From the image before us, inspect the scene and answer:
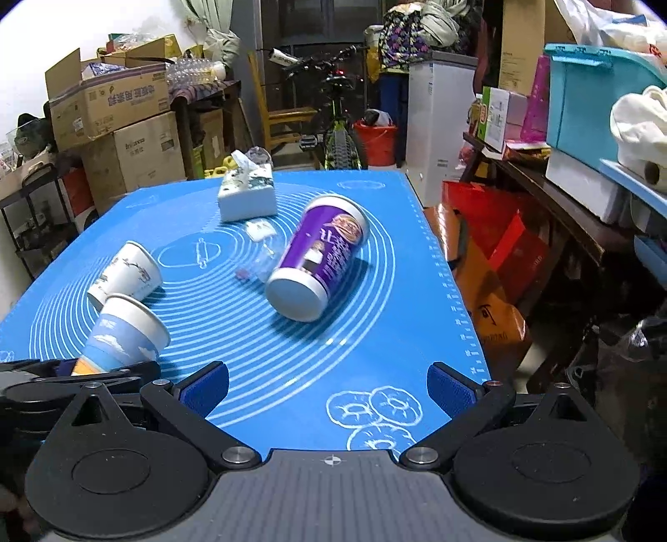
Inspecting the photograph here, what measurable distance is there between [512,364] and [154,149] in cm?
144.6

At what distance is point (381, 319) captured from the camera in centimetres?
29.1

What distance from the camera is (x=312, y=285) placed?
257 mm

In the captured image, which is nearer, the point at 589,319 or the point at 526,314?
the point at 589,319

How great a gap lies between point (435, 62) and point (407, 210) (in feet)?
3.65

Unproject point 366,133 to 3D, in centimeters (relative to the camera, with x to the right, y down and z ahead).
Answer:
(23.4, -109.4, 191.2)

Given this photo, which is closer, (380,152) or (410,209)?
(410,209)

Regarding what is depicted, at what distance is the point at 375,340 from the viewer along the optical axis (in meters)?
0.27

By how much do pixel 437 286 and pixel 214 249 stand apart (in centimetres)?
29.0

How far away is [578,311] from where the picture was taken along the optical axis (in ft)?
1.88

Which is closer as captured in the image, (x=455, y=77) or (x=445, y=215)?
(x=445, y=215)

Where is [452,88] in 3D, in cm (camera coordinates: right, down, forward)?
(54.5, -92.5, 110.3)

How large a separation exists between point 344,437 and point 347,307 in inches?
5.37

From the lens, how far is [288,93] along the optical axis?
2.63 metres

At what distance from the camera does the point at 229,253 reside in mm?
395

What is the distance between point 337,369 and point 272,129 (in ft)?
7.46

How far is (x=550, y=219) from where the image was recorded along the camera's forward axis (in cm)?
74.6

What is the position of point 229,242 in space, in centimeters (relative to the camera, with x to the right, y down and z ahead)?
(-14.3, -7.4, 41.9)

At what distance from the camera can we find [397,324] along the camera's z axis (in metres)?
0.28

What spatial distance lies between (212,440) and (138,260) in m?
0.30

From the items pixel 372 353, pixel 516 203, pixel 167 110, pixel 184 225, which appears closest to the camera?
pixel 372 353

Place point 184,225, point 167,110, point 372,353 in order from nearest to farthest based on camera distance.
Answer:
point 372,353, point 184,225, point 167,110

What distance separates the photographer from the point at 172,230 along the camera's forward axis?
462 millimetres
